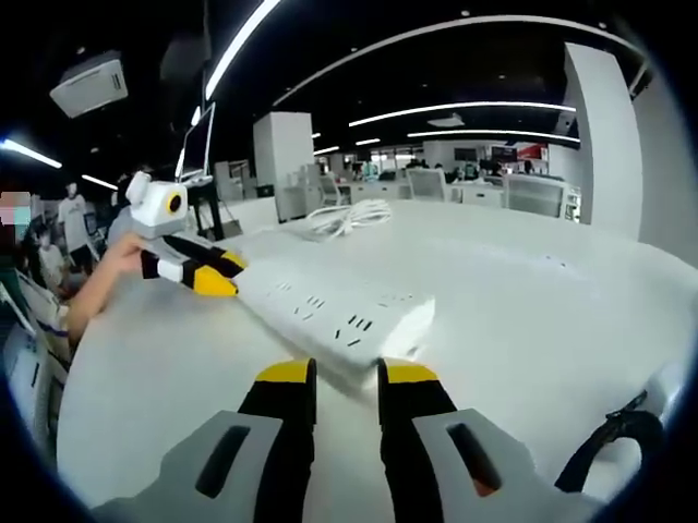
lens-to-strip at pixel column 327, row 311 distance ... 17.3 cm.
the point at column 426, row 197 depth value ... 221.9 cm.
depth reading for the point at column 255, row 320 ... 20.8 cm.
